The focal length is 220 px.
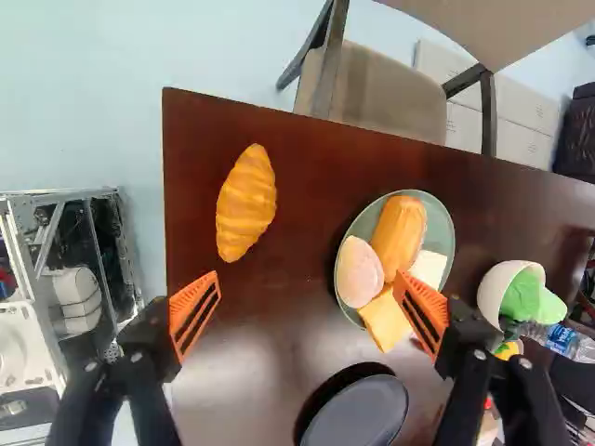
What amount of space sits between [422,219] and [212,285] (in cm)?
29.2

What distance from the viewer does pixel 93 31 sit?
0.717 metres

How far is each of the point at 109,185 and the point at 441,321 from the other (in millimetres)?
1092

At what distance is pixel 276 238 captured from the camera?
0.316 meters

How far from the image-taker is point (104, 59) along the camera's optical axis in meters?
0.744

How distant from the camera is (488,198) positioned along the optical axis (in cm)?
45.7

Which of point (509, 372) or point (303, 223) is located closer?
point (509, 372)

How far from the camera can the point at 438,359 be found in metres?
0.119

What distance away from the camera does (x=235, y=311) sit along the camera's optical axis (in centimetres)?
31.8

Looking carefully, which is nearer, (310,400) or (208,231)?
(208,231)

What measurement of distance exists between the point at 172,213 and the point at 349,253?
233 millimetres

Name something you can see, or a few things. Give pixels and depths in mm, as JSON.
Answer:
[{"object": "round dark plate", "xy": [358, 416], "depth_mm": 454}, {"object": "plump golden-orange croissant", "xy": [246, 203], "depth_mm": 248}, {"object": "dark brown wooden table", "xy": [271, 325], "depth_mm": 342}, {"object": "round pale-green plate", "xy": [446, 228], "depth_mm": 409}, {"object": "beige padded chair", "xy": [381, 88], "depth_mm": 626}]

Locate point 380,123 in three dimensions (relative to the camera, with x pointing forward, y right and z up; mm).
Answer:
(649, 219, 317)

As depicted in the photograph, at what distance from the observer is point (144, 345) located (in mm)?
104

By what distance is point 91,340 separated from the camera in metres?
0.611

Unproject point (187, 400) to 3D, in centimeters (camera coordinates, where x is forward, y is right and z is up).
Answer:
(32.0, -17.6, -25.2)

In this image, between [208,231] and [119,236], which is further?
[119,236]

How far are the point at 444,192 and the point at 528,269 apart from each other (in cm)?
26.3
